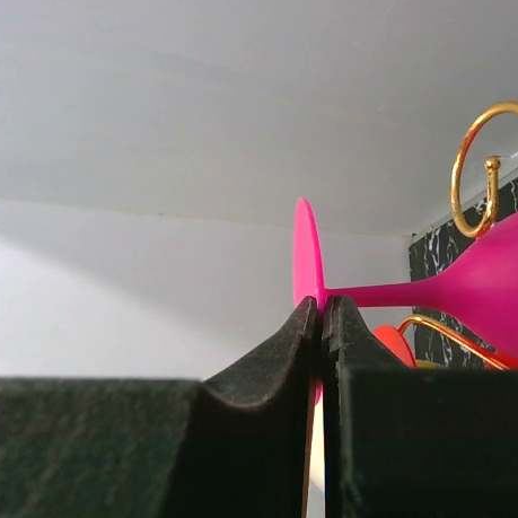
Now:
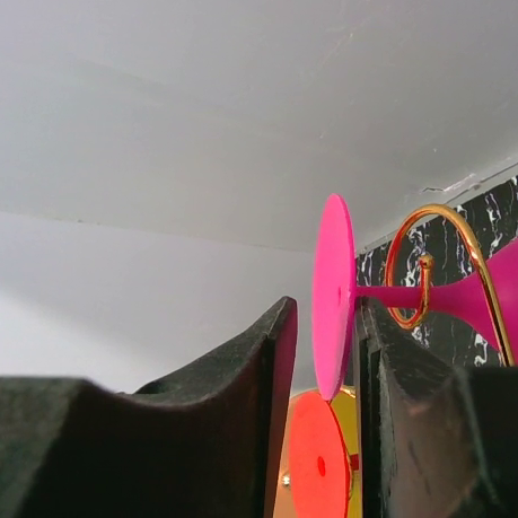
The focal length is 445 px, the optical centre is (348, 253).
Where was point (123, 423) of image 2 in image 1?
on the gripper
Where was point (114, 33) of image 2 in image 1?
[182, 20]
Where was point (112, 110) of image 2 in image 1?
[184, 98]
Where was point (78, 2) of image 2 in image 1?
out of view
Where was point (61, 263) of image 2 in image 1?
[147, 253]
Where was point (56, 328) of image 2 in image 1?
[146, 313]
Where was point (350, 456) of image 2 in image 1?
hidden
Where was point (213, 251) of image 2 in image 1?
[283, 237]
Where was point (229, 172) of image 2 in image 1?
[294, 153]
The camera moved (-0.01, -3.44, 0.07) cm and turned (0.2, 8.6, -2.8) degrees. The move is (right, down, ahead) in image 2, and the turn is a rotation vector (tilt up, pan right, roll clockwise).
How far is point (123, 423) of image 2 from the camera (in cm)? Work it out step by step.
Same point in image 1: it moves with the camera, so can't triangulate
Depth ≈ 3.8 cm
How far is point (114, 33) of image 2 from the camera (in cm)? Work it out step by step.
Same point in image 1: (182, 20)
Lens distortion: small
Corrected for the turn = (182, 20) rotated by (-0.2, -8.6, 2.8) degrees = (114, -4)
Disparity in y = -4 - 33 = -37 px
Pixels from centre = -4 - 253 = -257 px
Depth = (focal length × move down - pixels from centre × move ahead) / disparity = (445 × (-3.44) - (-257) × 0.07) / (-37) = (-1530.8 - (-17.99)) / (-37) = -1512.81 / (-37) = 40.9 cm
